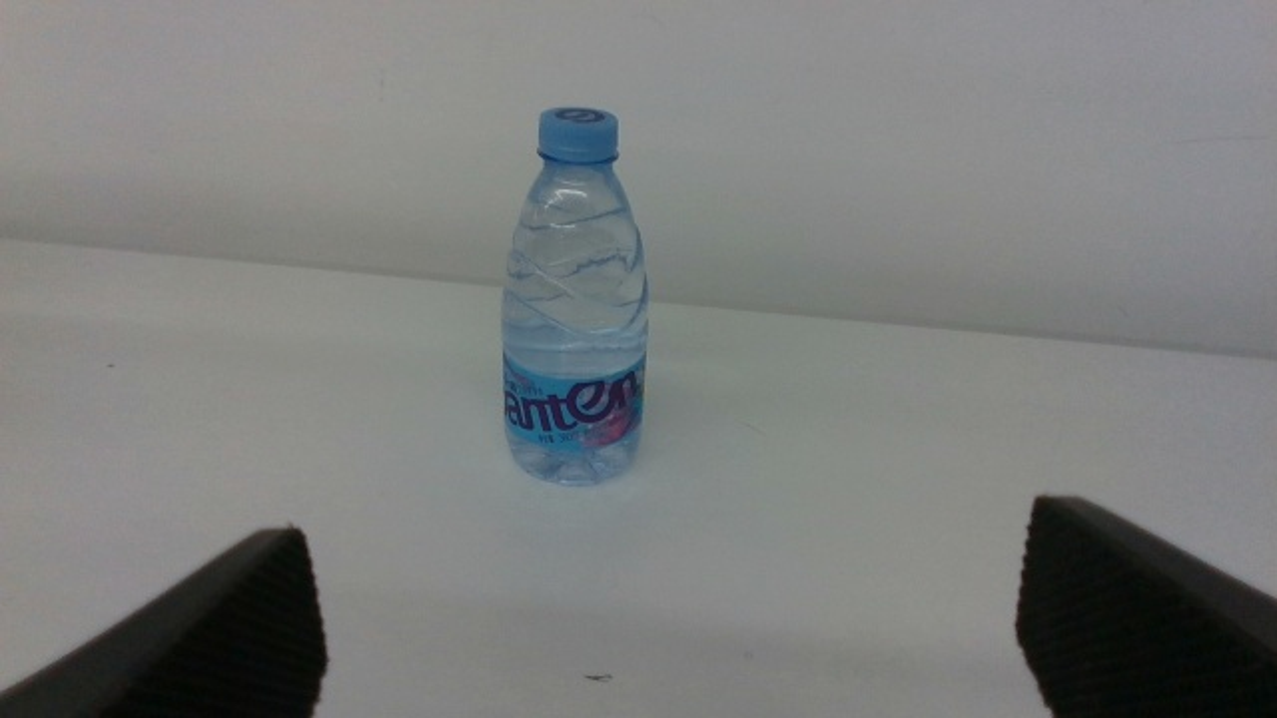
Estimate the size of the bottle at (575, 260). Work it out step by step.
Real span ≈ 16.2 cm
Opposite edges: (575, 108), (575, 483)
Apparent span = 483 − 108 = 375 px
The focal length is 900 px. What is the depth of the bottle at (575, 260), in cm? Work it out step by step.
Depth = focal length × real span / apparent span = 900 × 16.2 / 375 = 38.9 cm
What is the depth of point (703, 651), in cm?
33.2
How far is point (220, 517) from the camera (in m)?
0.38
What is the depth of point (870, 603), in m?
0.36
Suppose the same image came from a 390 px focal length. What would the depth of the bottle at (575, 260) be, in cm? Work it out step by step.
Depth = focal length × real span / apparent span = 390 × 16.2 / 375 = 16.8 cm
